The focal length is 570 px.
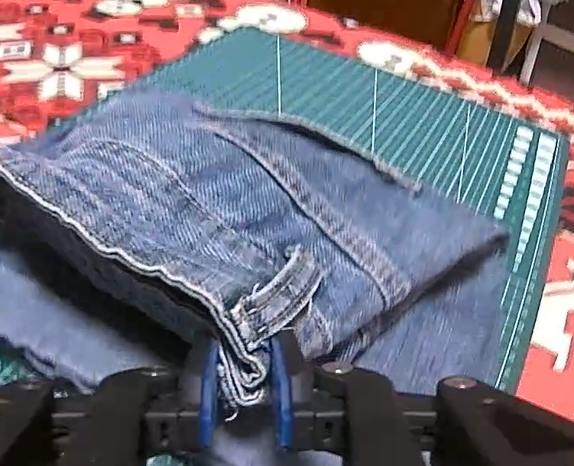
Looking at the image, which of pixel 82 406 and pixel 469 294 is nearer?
pixel 82 406

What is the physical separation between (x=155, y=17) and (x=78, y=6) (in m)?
0.088

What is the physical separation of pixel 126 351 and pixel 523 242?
0.221m

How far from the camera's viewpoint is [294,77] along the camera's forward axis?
0.423 metres

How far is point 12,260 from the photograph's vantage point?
0.219 metres

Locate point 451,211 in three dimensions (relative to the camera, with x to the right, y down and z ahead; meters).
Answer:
(0.074, -0.009, 0.249)

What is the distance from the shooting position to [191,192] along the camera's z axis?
8.08 inches

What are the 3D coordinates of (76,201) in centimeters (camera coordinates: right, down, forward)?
(-7.2, -1.1, 18.7)

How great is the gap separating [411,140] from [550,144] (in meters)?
0.117

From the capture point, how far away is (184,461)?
179 millimetres

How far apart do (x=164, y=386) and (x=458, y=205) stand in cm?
19.2

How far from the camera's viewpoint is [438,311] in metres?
0.235

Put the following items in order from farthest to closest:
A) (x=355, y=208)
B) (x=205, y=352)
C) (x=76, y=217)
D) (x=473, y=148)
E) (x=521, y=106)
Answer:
(x=521, y=106), (x=473, y=148), (x=355, y=208), (x=76, y=217), (x=205, y=352)

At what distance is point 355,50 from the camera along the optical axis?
1.596 ft

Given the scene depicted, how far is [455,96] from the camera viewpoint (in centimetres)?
43.2

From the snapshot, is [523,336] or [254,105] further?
[254,105]

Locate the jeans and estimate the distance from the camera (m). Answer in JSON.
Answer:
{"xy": [231, 194], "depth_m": 0.205}

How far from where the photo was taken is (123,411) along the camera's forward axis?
0.266ft
